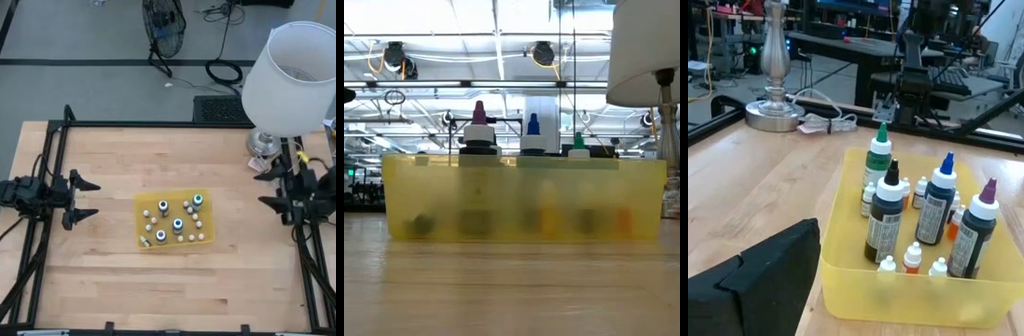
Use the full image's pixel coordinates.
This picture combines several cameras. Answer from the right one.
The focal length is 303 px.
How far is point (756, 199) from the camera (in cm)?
40.9
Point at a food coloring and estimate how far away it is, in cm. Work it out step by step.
Pixel: (930, 210)
Edge pixels: (924, 194), (952, 203)
Size in the image = √((952 − 924)² + (203 − 194)²) = 29 px
Physical size ≈ 3.5 cm
Distance from the camera = focal length × physical size ÷ size in the image = 303 × 3.5 ÷ 29 = 36.6 cm
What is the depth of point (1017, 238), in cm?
42.6
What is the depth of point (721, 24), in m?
3.475
